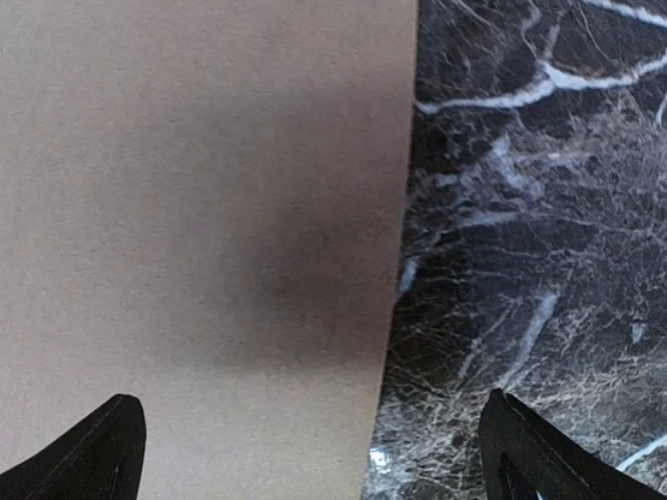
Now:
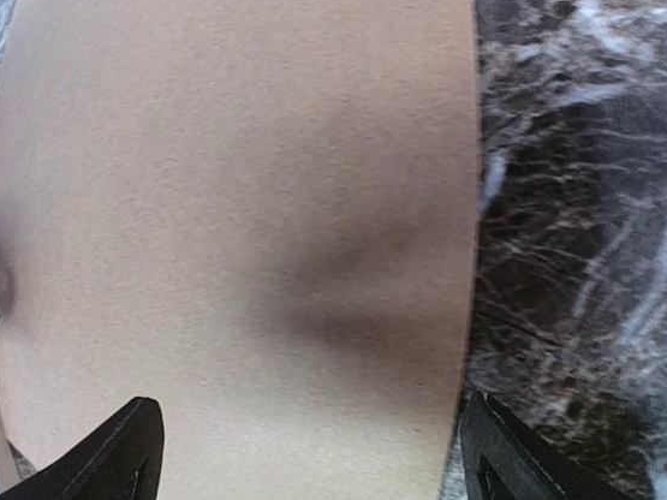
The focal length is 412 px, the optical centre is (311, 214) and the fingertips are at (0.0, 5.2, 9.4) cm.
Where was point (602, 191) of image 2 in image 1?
[487, 291]
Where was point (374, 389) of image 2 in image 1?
[306, 431]
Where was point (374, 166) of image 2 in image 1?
[314, 262]
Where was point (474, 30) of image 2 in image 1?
[407, 157]
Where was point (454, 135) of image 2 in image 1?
[382, 245]
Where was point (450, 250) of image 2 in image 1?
[369, 331]
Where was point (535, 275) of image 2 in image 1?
[431, 349]
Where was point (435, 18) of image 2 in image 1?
[379, 143]
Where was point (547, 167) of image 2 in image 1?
[448, 272]
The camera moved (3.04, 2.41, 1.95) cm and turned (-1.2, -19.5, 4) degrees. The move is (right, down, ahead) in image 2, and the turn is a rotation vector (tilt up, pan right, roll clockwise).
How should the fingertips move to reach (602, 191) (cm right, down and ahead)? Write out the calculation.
In image 1: (487, 291)
Lens distortion: too large to triangulate
Estimated depth ≈ 8.3 cm
Right of the camera ≈ 7.1 cm
Down from the camera ≈ -0.6 cm
Offset = (right, down, depth) - fingertips = (7.1, -0.6, 8.3) - (0.0, 5.2, 9.4) = (7.1, -5.8, -1.1) cm
Would the fingertips close on that exact spot? no
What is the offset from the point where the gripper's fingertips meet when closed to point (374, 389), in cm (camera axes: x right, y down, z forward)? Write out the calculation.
In image 1: (306, 431)
Lens distortion: significant, but it mostly cancels in the depth
Corrected for the turn = (306, 431) rotated by (1.2, 19.5, -4) degrees = (467, 428)
Disparity in x = 467 - 374 = 93 px
Pixels from centre = 467 - 311 = 156 px
Depth = (focal length × move right - pixels from centre × move ahead) / disparity = (412 × 3.04 - 156 × 1.95) / 93 = (1252.48 - 304.2) / 93 = 948.28 / 93 = 10.2 cm
Right of the camera ≈ 1.7 cm
Down from the camera ≈ 4.7 cm
Offset = (right, down, depth) - fingertips = (1.7, 4.7, 10.2) - (0.0, 5.2, 9.4) = (1.7, -0.5, 0.8) cm
Would the fingertips close on that exact spot? maybe
